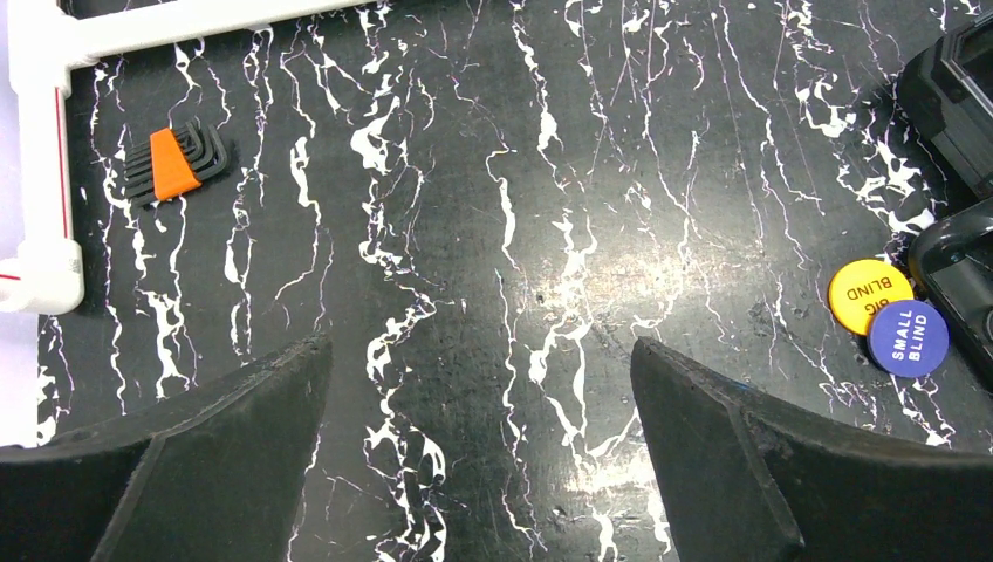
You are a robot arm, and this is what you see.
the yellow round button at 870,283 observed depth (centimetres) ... 31.5
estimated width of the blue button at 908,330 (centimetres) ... 4.8
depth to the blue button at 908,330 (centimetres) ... 30.6
